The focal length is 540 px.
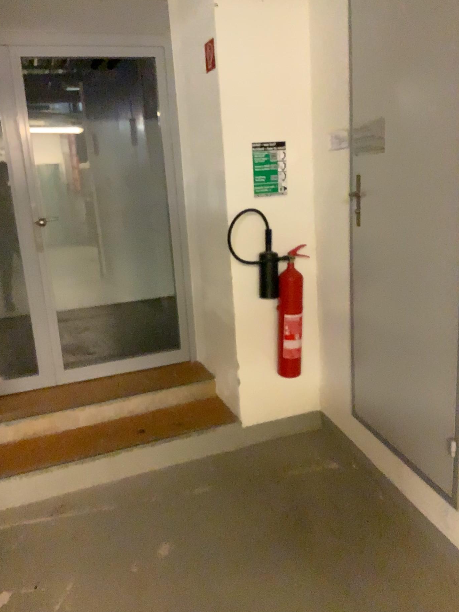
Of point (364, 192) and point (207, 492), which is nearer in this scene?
point (364, 192)

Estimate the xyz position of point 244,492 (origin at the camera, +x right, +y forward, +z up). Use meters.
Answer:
(0.08, 2.67, -0.92)

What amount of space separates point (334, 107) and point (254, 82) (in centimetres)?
43

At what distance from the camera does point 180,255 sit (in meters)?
3.54

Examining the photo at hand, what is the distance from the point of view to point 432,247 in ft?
6.27

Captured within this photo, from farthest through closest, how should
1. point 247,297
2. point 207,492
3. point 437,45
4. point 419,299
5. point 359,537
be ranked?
1. point 247,297
2. point 207,492
3. point 359,537
4. point 419,299
5. point 437,45

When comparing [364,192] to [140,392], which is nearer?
[364,192]

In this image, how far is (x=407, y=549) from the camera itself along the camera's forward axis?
222 cm

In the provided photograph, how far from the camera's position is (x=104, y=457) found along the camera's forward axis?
112 inches

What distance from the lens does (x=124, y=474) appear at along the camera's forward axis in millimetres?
2837

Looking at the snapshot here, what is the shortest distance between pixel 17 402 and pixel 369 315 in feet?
6.95

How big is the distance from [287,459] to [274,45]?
7.19ft

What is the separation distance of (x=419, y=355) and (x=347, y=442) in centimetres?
104

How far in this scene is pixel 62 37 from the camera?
3.04 meters

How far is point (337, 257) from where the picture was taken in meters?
2.80

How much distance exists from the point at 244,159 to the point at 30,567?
7.00 feet

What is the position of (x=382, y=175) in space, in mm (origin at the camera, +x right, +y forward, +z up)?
(627, 2195, 537)

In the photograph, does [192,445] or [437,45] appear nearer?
[437,45]

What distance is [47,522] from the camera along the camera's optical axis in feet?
8.33

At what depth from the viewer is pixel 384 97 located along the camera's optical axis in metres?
2.10

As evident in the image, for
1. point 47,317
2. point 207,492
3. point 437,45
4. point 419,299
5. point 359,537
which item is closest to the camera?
point 437,45

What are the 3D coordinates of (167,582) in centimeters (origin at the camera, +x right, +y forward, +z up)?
(-24, 212, -108)

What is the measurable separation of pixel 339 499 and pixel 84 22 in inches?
116
